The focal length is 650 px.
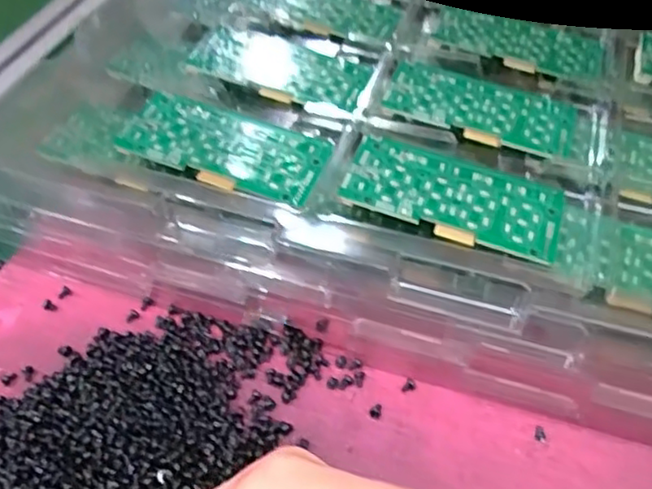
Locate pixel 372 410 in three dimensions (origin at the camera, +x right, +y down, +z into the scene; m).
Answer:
(0.020, 0.070, 0.273)

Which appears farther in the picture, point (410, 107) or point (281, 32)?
point (281, 32)

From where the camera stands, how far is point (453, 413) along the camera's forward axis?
27.3 cm

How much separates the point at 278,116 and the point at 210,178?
2.12 inches

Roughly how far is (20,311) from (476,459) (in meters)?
0.22

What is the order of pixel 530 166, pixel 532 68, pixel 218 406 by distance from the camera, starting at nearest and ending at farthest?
pixel 218 406 → pixel 530 166 → pixel 532 68

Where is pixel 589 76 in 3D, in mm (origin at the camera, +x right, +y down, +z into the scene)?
(144, -91, 354)

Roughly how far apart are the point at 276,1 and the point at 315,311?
0.20 metres

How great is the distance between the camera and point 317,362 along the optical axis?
0.29 meters

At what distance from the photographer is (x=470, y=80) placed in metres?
0.34

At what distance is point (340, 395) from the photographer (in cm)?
27.9

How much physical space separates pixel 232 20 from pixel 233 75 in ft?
0.18

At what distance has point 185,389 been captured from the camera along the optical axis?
0.28 meters

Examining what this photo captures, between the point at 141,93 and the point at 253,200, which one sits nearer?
the point at 253,200

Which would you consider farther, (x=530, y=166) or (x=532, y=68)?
(x=532, y=68)

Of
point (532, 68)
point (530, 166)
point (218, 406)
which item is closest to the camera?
point (218, 406)

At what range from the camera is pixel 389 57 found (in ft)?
1.19

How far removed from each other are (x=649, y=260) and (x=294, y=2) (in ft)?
0.82

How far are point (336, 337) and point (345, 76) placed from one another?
0.14m

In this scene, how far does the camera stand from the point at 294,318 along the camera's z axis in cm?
30.0

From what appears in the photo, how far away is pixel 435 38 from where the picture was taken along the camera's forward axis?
0.37 metres

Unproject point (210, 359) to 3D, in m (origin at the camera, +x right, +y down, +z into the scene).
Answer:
(-0.051, 0.051, 0.288)

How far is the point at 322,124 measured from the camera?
32.1cm
